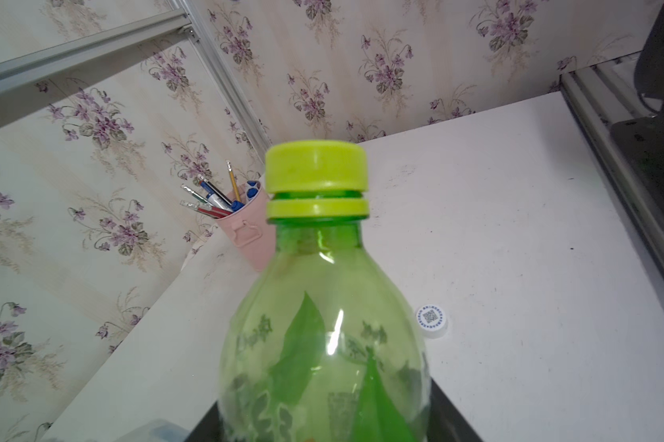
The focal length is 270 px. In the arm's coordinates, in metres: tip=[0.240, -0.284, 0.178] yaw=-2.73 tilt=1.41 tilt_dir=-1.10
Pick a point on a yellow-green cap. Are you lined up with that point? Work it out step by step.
Yellow-green cap: pixel (307, 166)
Spot straight below the gripper: (333, 384)
Gap right in the image ~ 0.022 m, ignoring height (the point only appears left of the landing spot because of the viewpoint)
Gap up in the image ~ 0.018 m
Image right, in the arm's axes = (cos(yaw), sin(yaw)) = (cos(-2.73), sin(-2.73)) = (-0.916, -0.400)
Image up, in the arm's axes = (-sin(yaw), cos(yaw)) = (0.400, -0.916)
Move = gap right * image right + gap up * image up = 0.022 * (-0.916, -0.400) + 0.018 * (0.400, -0.916) = (-0.013, -0.025) m
New position = tip + move = (0.240, -0.284) + (-0.013, -0.025) = (0.227, -0.309) m
Length of the move = sqrt((-0.013)**2 + (-0.025)**2) = 0.028 m
Lined up (within 0.02 m)? 0.028 >= 0.02, so no
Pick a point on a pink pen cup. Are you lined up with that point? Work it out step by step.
Pink pen cup: pixel (246, 227)
Spot straight below the gripper: (333, 384)
Gap right in the image ~ -0.170 m
Gap up in the image ~ 0.280 m
Image right, in the arm's axes = (cos(yaw), sin(yaw)) = (cos(-2.73), sin(-2.73)) = (-0.916, -0.400)
Image up, in the arm's axes = (-sin(yaw), cos(yaw)) = (0.400, -0.916)
Move = gap right * image right + gap up * image up = -0.170 * (-0.916, -0.400) + 0.280 * (0.400, -0.916) = (0.268, -0.188) m
New position = tip + move = (0.240, -0.284) + (0.268, -0.188) = (0.508, -0.472) m
Length of the move = sqrt(0.268**2 + (-0.188)**2) = 0.327 m
Lined up (within 0.02 m)? 0.327 >= 0.02, so no
